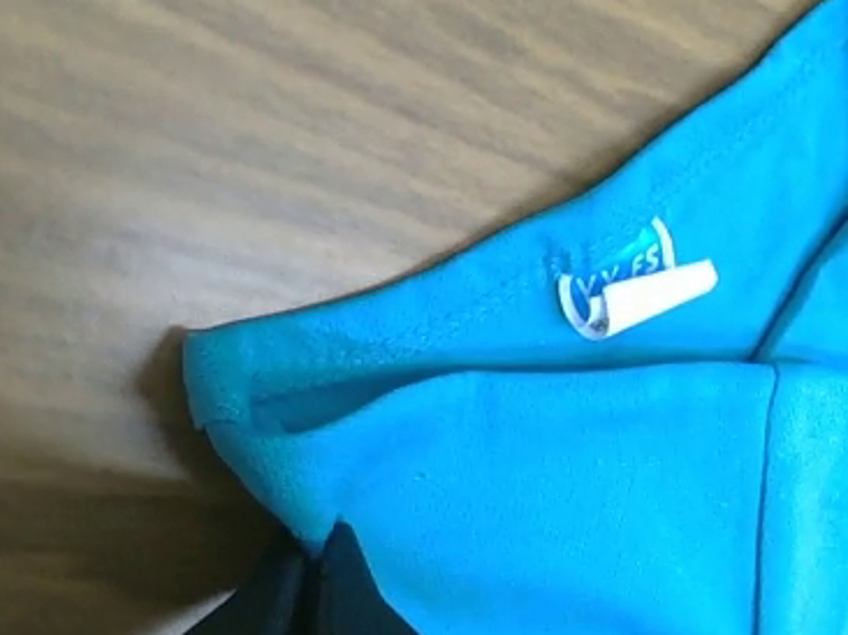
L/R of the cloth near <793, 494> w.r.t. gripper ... right
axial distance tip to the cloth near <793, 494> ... 0.036 m
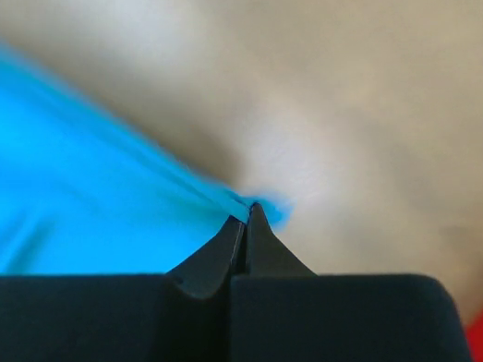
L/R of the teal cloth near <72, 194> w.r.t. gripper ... left
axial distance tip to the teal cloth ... 0.061 m
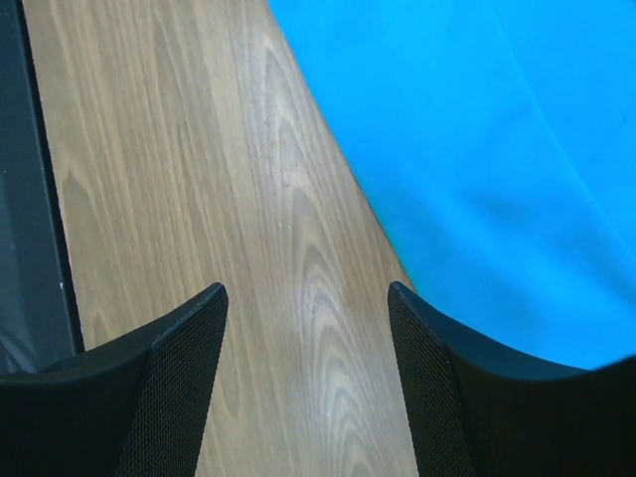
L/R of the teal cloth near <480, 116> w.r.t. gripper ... right
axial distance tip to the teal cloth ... 0.107 m
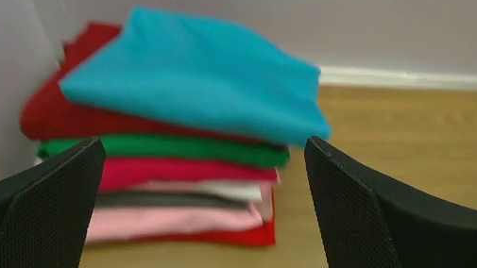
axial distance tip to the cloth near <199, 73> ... 0.153 m
